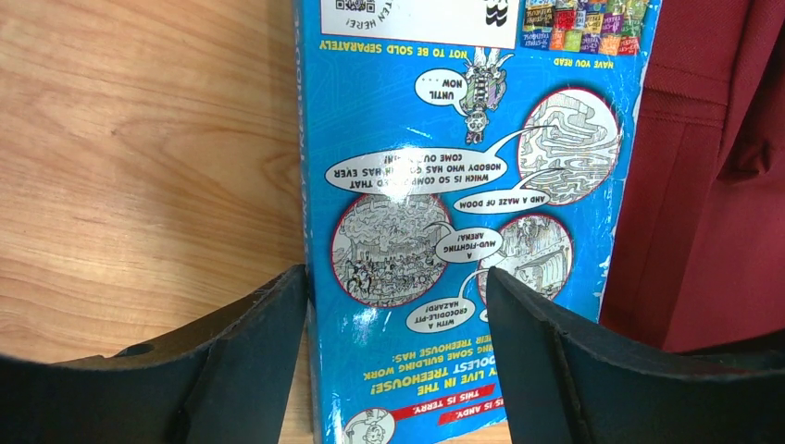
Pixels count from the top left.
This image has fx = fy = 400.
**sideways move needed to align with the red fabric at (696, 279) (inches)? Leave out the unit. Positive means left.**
-7.0

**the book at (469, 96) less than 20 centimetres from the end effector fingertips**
yes

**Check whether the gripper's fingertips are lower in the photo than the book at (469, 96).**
yes

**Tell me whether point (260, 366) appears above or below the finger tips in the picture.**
below

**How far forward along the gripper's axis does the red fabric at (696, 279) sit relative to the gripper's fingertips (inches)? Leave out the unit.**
1.7

